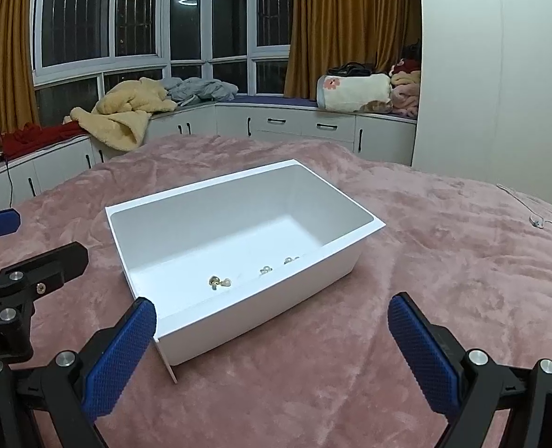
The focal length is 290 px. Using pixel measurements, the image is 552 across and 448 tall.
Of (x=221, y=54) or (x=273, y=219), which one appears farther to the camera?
(x=221, y=54)

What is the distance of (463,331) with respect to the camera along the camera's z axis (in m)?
0.296

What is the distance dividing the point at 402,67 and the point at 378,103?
1.110 ft

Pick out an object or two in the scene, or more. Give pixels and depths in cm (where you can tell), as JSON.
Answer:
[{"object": "white window-seat cabinets", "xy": [301, 128]}, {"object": "cream fleece throw", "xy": [123, 114], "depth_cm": 136.7}, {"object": "earrings", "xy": [218, 282], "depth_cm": 36.2}]

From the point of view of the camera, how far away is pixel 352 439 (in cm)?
20.3

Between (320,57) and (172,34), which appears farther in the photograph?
(172,34)

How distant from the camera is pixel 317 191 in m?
0.421

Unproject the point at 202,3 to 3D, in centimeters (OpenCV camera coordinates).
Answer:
(-73.7, -219.9, 218.1)

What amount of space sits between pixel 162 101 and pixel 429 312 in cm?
181.1

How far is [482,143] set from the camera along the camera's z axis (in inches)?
40.71

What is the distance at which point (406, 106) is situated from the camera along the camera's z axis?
144.9 centimetres

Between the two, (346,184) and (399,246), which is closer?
(399,246)

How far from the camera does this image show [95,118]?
4.083ft

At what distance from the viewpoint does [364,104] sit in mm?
1493

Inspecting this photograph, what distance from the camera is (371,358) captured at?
11.07 inches

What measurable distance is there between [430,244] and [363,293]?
0.192 meters

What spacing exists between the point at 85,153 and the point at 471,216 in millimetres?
1604

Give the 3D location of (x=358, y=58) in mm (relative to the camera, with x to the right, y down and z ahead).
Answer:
(629, -1245, 1854)
